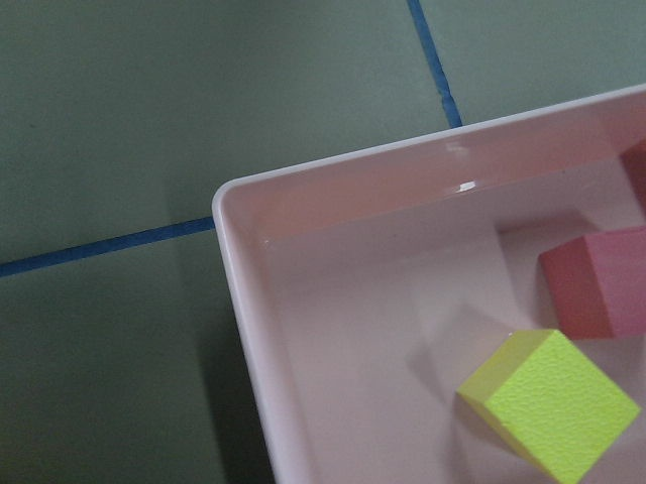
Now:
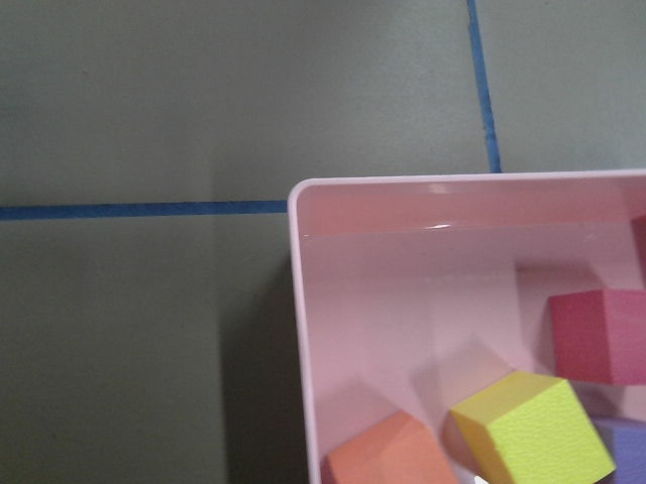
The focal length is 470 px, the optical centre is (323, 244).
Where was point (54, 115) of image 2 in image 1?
[8, 172]
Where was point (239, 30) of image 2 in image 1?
[171, 51]
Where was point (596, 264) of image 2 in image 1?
[586, 210]
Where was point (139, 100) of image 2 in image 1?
[86, 140]
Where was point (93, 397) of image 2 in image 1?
[85, 441]
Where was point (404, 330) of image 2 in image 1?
[387, 318]
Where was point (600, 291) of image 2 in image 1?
[582, 237]
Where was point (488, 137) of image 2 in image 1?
[444, 101]
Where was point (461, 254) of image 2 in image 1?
[435, 228]
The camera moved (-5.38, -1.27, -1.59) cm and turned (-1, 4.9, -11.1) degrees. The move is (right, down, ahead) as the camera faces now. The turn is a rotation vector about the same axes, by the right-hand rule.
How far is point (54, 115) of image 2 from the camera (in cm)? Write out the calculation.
Same point in image 1: (8, 172)
Lens distortion: small
Without the rotation = (8, 172) rotated by (1, -4.9, 11.1) degrees = (-33, 91)
Shift in x = -33 - 54 = -87 px
Pixels from centre = -33 - 323 = -356 px
Depth = (focal length * move right - pixels from centre * move ahead) / shift = (470 * (-5.38) - (-356) * (-1.59)) / (-87) = (-2528.6 - 566.04) / (-87) = -3094.64 / (-87) = 35.6 cm
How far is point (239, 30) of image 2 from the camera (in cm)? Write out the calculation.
Same point in image 1: (171, 51)
Lens distortion: small
Without the rotation = (171, 51) rotated by (1, -4.9, 11.1) degrees = (167, 5)
Shift in x = 167 - 239 = -72 px
Pixels from centre = 167 - 323 = -156 px
Depth = (focal length * move right - pixels from centre * move ahead) / shift = (470 * (-5.38) - (-156) * (-1.59)) / (-72) = (-2528.6 - 248.04) / (-72) = -2776.64 / (-72) = 38.6 cm
